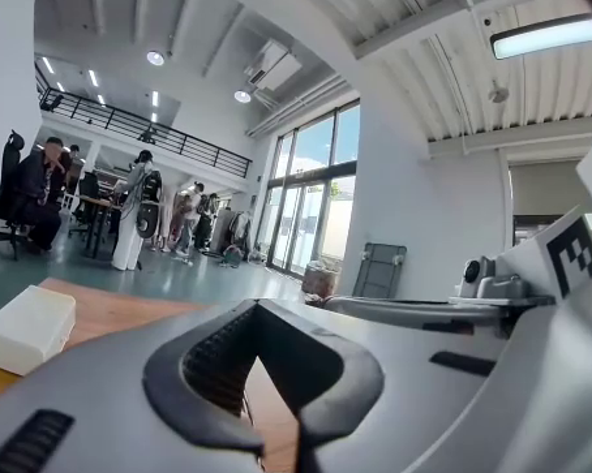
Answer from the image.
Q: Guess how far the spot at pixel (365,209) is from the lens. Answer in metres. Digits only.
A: 3.41
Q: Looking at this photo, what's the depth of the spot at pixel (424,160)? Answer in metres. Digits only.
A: 2.74
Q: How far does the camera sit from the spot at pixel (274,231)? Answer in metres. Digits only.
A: 5.61
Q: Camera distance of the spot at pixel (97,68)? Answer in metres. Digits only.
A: 2.66
